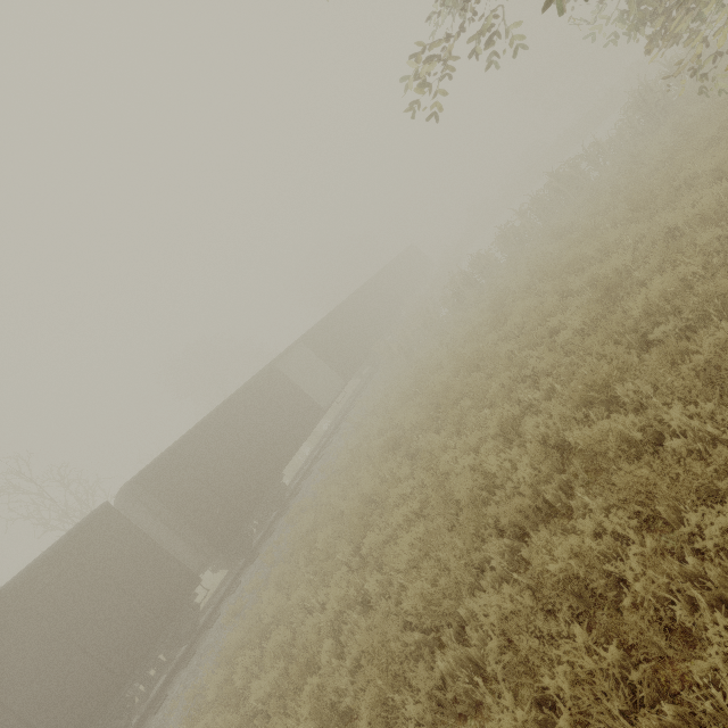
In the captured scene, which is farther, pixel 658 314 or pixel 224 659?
pixel 224 659

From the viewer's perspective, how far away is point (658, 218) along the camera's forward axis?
761 cm

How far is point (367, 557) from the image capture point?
7117 millimetres

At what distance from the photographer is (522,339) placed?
8719 mm

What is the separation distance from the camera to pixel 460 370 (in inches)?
434

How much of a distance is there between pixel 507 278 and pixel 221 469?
1303cm

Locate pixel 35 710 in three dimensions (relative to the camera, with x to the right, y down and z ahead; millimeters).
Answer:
(-7061, 7453, 7832)

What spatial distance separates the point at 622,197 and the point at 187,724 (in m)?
17.0

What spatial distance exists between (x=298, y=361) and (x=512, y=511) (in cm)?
2060

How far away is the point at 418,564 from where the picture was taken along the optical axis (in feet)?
18.8

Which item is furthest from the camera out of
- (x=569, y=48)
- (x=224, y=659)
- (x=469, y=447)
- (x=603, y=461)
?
(x=569, y=48)

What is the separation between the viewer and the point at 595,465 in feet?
15.7

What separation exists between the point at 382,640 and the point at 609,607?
3.03 m

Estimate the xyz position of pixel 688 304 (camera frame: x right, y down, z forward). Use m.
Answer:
(4.29, -0.79, 4.81)

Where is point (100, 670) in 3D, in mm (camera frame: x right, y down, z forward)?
(-6307, 7343, 8719)

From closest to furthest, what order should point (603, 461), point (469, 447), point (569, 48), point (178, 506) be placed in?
1. point (603, 461)
2. point (469, 447)
3. point (178, 506)
4. point (569, 48)

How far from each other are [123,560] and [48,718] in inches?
125

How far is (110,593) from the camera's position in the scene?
961cm

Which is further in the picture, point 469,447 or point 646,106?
point 646,106

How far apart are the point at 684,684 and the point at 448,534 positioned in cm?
278

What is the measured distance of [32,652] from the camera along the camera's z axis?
826cm

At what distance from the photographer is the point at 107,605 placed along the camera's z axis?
9438 millimetres

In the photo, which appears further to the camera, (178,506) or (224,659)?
(178,506)
